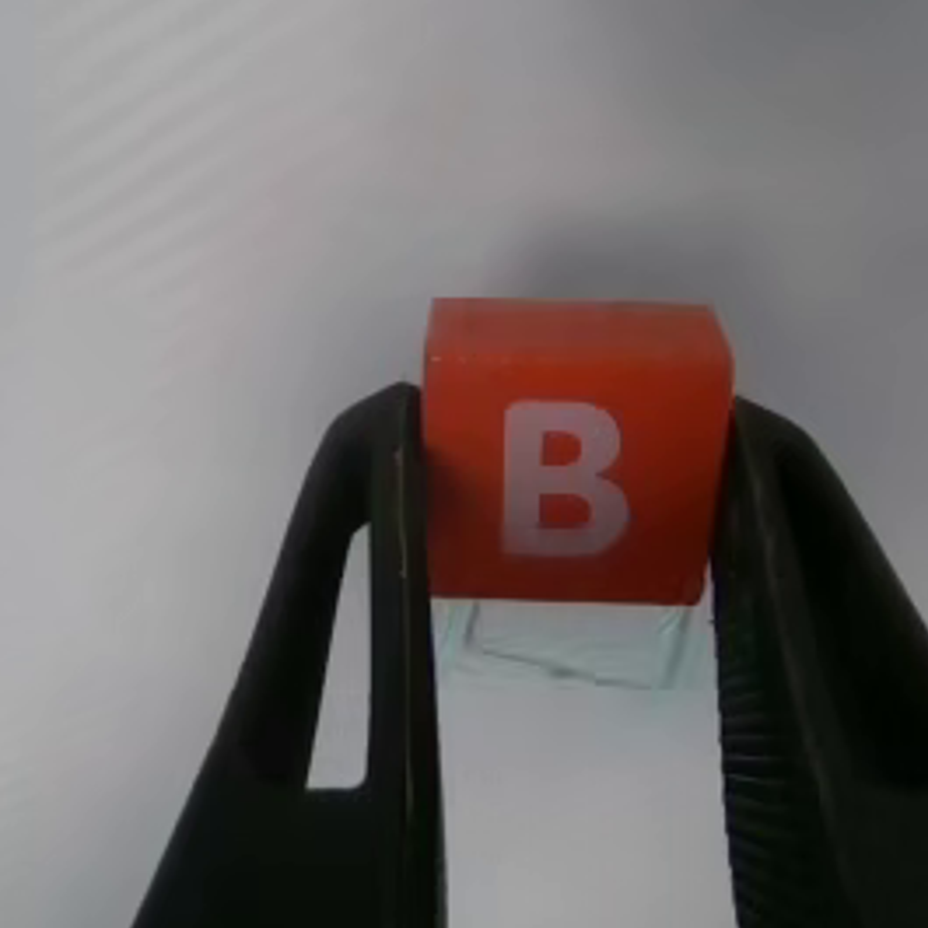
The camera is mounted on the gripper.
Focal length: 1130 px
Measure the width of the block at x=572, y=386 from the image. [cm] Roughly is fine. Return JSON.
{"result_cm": 3}
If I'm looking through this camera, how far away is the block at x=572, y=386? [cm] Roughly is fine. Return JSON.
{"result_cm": 11}
